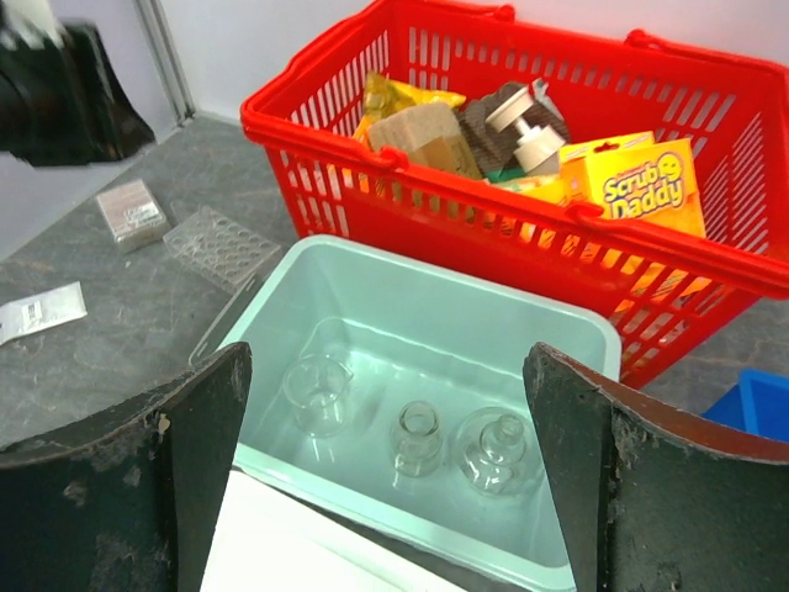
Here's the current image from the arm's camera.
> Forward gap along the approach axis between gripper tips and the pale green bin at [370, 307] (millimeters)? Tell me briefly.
About 218 millimeters.
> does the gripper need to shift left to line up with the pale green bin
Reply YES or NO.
YES
